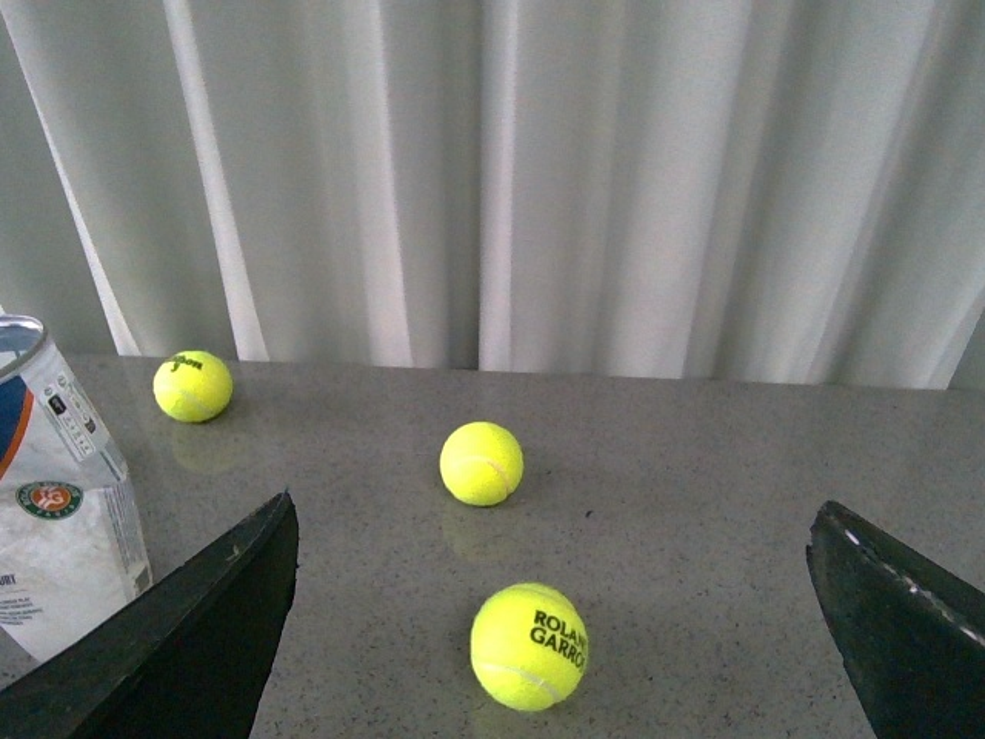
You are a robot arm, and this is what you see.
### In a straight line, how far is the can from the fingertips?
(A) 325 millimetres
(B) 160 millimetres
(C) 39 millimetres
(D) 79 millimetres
(A)

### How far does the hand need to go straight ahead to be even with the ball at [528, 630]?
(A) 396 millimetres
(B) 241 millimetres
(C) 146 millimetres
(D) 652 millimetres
(C)

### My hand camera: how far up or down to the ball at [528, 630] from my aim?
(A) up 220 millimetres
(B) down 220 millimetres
(B)

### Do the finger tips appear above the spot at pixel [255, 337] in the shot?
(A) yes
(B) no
(B)

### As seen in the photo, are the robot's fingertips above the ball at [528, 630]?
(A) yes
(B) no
(A)

